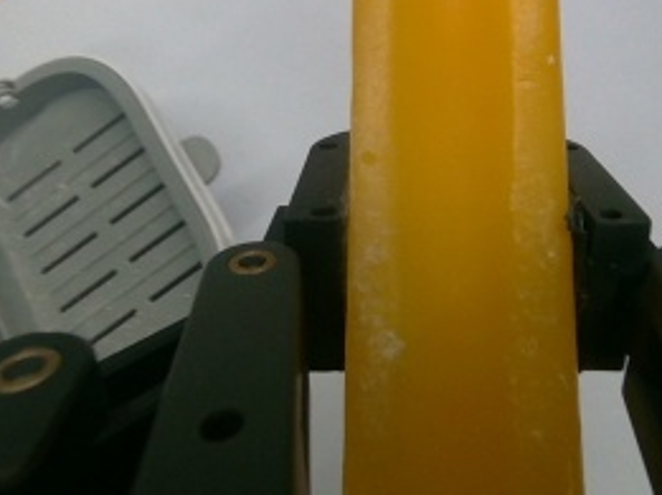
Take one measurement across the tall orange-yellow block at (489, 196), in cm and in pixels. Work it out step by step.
Actual size: about 3.2 cm
Endpoints: (351, 196), (566, 196)
Size in pixels = 566 - 351 = 215 px
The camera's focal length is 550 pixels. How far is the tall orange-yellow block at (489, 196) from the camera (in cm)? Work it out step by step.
Depth = focal length * actual size / size in pixels = 550 * 3.2 / 215 = 8.2 cm
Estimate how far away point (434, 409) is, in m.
0.075
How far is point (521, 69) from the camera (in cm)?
8.6
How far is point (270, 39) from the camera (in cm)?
26.2
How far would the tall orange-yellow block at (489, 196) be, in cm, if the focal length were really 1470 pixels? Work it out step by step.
Depth = focal length * actual size / size in pixels = 1470 * 3.2 / 215 = 21.9 cm
